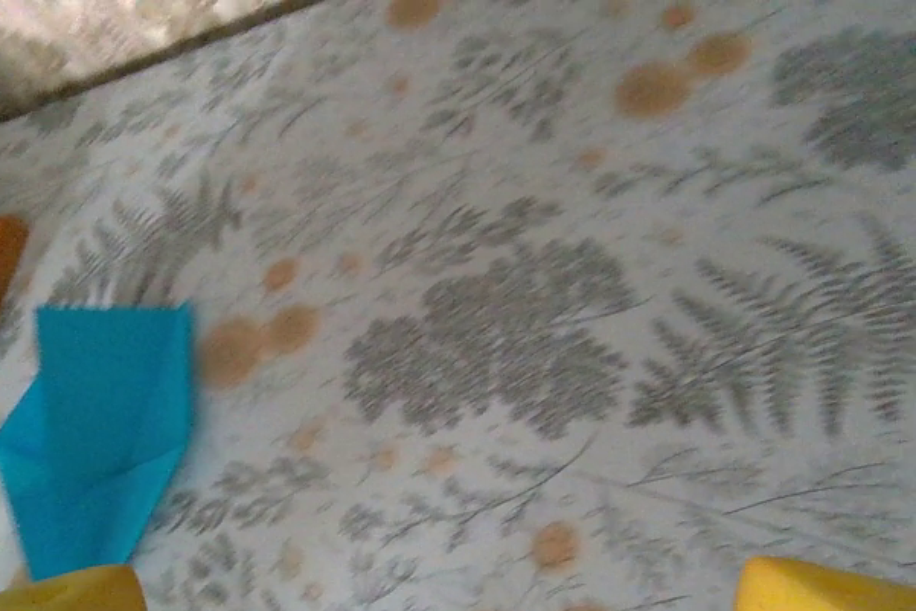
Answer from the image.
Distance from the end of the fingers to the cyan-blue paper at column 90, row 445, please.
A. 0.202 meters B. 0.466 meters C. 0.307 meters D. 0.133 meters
C.

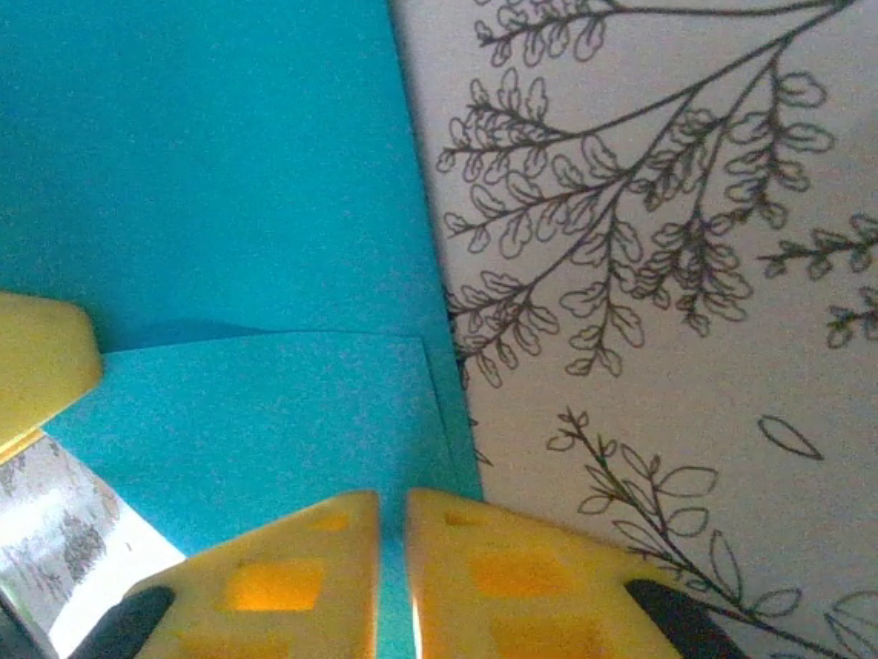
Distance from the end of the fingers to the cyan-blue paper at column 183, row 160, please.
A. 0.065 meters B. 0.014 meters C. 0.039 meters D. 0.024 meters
A.

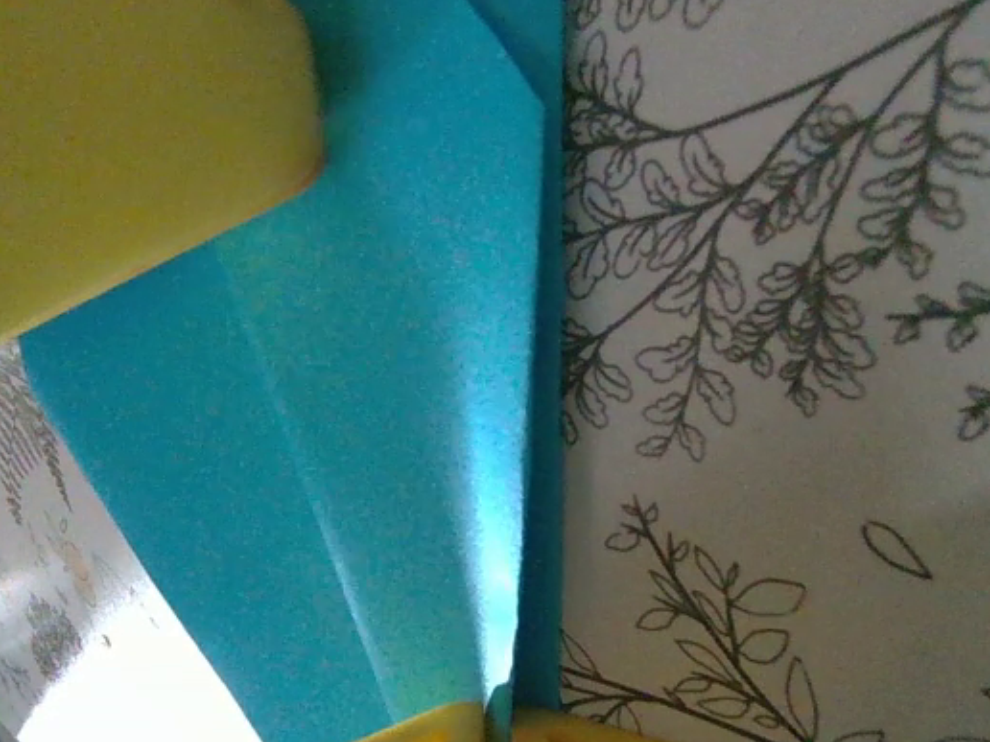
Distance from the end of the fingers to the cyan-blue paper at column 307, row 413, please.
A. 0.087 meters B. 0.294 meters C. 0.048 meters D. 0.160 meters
C.

